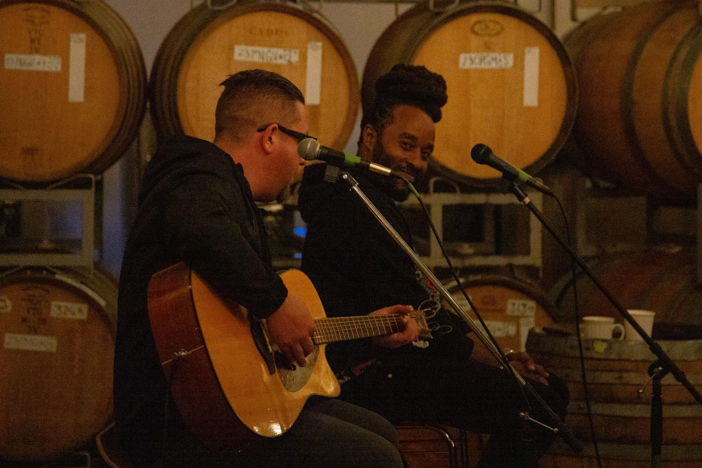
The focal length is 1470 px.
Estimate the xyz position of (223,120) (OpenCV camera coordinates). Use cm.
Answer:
(-35, -31, 402)

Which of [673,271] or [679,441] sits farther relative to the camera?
[673,271]

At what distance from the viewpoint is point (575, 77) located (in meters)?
6.55

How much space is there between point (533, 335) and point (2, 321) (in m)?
2.15

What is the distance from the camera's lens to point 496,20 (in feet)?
21.1

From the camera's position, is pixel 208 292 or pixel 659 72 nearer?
pixel 208 292

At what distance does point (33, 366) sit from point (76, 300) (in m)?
0.32

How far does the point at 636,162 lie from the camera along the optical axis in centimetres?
708

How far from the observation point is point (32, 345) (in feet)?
19.7

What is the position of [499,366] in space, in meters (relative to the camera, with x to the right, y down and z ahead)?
(0.50, 0.45, 4.97)

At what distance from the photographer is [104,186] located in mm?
7488

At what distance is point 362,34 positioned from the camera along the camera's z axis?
29.0 feet

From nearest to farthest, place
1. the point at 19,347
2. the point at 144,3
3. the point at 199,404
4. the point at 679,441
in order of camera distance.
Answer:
the point at 199,404 → the point at 679,441 → the point at 19,347 → the point at 144,3

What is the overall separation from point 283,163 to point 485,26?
265 cm

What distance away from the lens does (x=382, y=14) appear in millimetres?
8859

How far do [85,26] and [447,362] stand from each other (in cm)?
216

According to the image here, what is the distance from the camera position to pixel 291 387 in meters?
3.65

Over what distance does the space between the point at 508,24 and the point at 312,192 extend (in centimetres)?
194

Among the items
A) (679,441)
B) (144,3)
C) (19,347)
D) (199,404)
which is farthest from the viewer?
(144,3)

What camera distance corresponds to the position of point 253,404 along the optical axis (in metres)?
3.31

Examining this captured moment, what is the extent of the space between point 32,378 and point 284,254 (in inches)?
52.1

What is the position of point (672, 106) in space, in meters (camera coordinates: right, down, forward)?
(1.45, -0.58, 6.61)

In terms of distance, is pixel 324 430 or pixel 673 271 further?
pixel 673 271
